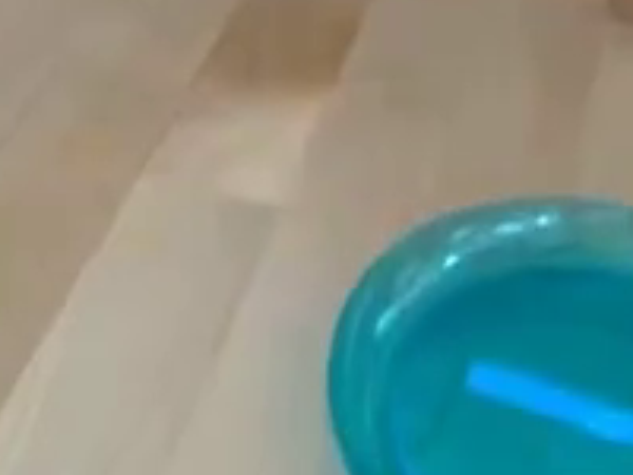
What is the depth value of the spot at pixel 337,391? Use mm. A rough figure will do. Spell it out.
two hundred eighty-five millimetres
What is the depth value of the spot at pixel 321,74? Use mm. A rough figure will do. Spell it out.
three hundred ninety-two millimetres
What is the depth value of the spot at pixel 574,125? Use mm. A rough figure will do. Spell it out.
three hundred eighty-four millimetres
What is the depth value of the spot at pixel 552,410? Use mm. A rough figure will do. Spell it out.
two hundred ninety-nine millimetres
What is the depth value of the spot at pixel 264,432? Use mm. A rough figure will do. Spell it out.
two hundred seventy-seven millimetres
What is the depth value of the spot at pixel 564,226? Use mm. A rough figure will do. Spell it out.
three hundred twenty-eight millimetres
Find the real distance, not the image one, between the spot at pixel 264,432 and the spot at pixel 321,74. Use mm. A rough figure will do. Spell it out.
one hundred sixty-two millimetres
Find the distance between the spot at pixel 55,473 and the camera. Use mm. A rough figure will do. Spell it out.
two hundred sixty-five millimetres
